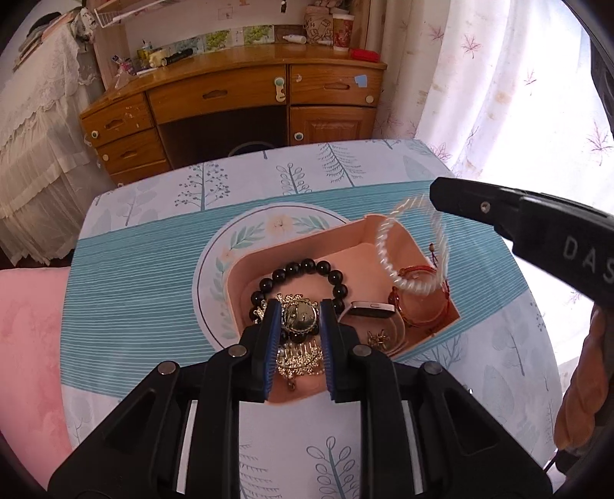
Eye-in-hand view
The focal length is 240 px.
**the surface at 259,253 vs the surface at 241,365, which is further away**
surface at 259,253

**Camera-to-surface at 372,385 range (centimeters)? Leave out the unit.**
6.0

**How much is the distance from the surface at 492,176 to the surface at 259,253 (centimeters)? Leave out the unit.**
50.4

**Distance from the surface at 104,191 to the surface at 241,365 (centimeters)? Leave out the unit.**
115.5

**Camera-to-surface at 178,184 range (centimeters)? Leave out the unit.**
32.3

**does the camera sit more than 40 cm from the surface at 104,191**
yes

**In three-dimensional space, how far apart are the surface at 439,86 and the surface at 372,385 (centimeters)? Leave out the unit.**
67.1

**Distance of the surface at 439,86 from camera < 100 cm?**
yes

